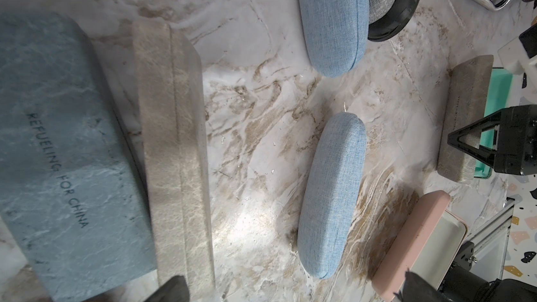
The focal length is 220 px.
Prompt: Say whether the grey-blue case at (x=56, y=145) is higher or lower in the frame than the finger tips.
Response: Higher.

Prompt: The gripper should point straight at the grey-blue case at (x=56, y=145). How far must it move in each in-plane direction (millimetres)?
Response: 135 mm left; 40 mm up.

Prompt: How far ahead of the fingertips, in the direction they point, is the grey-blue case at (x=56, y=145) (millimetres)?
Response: About 52 mm.

